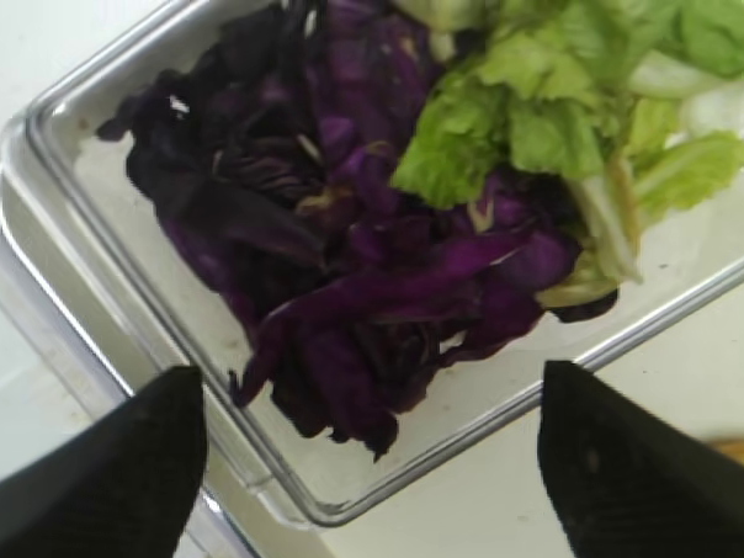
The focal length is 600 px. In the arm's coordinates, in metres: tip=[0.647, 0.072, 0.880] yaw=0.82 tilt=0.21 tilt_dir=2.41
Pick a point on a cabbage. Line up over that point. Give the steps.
Cabbage: at (354, 282)
Going straight down, the gripper lands at: (370, 329)
Offset right in the image: about -0.005 m
Offset up in the image: about 0.016 m
Image right, in the arm's axes = (cos(yaw), sin(yaw)) = (cos(0.82), sin(0.82)) = (0.682, 0.731)
Image up, in the arm's axes = (-sin(yaw), cos(yaw)) = (-0.731, 0.682)
Move = offset right * image right + offset up * image up = -0.005 * (0.682, 0.731) + 0.016 * (-0.731, 0.682) = (-0.015, 0.007) m
Goal = tip + move = (0.647, 0.072) + (-0.015, 0.007) = (0.632, 0.079) m
Length of the move = sqrt((-0.015)^2 + 0.007^2) = 0.017 m
Lined up to begin with (within 0.02 m)? 0.017 < 0.02, so yes
